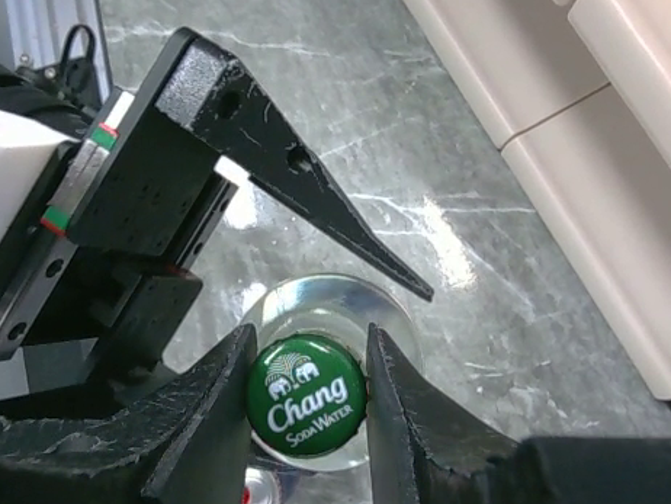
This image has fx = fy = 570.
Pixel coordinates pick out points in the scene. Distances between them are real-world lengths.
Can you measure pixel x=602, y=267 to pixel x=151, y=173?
37.6 cm.
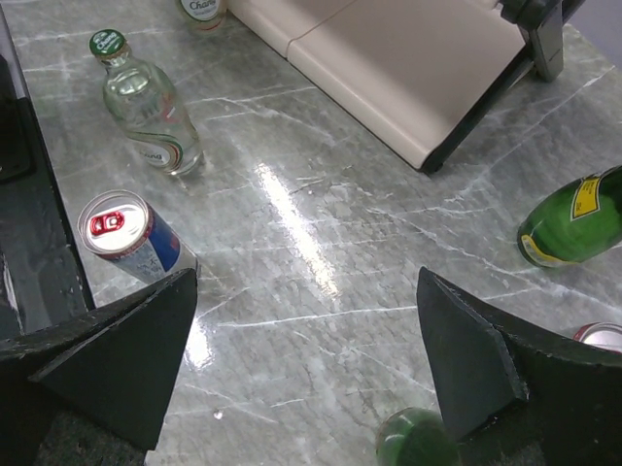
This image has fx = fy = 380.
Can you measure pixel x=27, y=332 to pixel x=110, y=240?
19.6 cm.
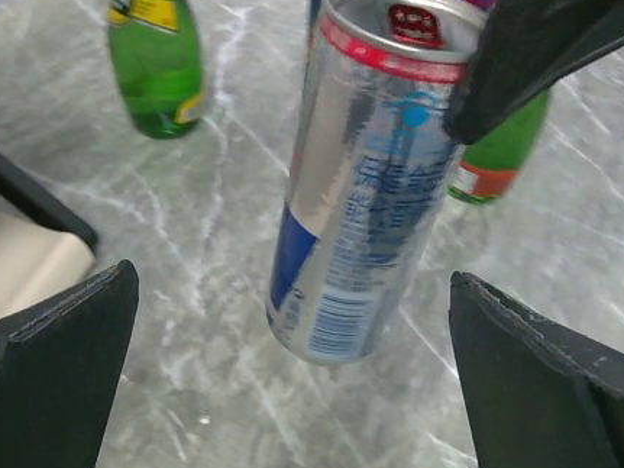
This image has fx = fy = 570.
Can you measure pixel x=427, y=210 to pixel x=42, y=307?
11.2 cm.
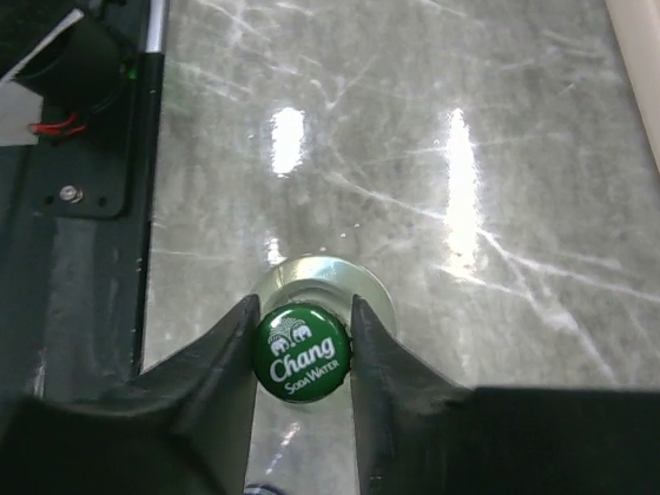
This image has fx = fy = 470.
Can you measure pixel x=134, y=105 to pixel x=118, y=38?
4.4 cm.
